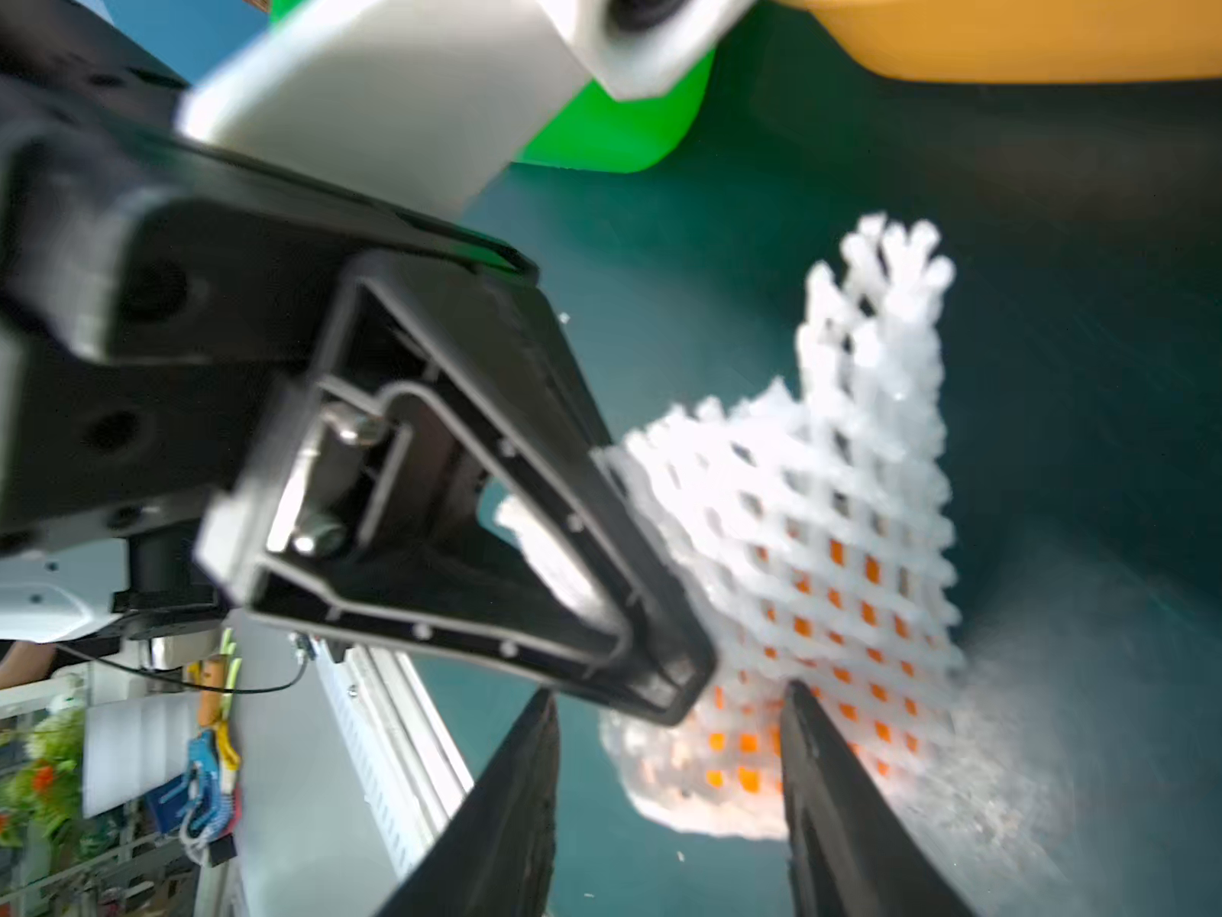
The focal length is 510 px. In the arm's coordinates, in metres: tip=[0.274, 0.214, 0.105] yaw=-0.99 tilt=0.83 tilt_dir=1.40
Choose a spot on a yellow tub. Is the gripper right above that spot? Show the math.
Yellow tub: at (914, 40)
Going straight down, the gripper lands at: (681, 713)
Gap right in the picture ≈ 0.031 m
Gap up in the picture ≈ 0.154 m
Picture right, in the arm's axes = (cos(yaw), sin(yaw)) = (cos(-0.99), sin(-0.99)) = (0.549, -0.836)
Picture up, in the arm's axes = (-sin(yaw), cos(yaw)) = (0.836, 0.549)
Move = gap right × picture right + gap up × picture up = 0.031 × (0.549, -0.836) + 0.154 × (0.836, 0.549) = (0.146, 0.059) m
Goal = tip + move = (0.274, 0.214) + (0.146, 0.059) = (0.420, 0.273) m
Length of the move = √(0.146² + 0.059²) = 0.157 m
Lined up (within 0.02 m)? 0.157 ≥ 0.02, so no
